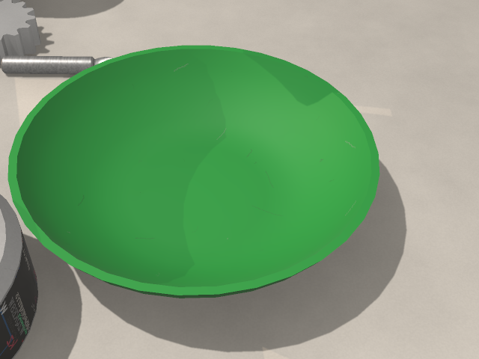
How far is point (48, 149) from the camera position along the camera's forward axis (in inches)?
9.68

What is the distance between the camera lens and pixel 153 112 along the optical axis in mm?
281

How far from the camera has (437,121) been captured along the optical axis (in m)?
0.300

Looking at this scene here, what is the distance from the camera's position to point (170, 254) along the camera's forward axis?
23.1 cm

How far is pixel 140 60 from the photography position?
0.278 meters

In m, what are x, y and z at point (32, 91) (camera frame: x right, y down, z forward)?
(-0.102, -0.043, 0.306)

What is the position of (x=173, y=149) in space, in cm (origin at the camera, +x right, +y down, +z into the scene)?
(-2.9, -1.3, 27.2)

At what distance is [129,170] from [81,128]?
0.027 m

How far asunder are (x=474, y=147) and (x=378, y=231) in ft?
0.246

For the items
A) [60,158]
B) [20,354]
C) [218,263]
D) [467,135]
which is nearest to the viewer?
[20,354]

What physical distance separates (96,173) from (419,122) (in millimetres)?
154

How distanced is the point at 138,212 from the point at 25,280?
0.058m

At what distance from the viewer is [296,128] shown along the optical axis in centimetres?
27.2

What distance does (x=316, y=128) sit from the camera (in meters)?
0.266

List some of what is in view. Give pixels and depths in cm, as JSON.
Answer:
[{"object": "bowl", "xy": [193, 170], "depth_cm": 26.3}]

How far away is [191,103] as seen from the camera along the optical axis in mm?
285

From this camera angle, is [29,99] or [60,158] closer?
[60,158]

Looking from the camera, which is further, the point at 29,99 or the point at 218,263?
the point at 29,99
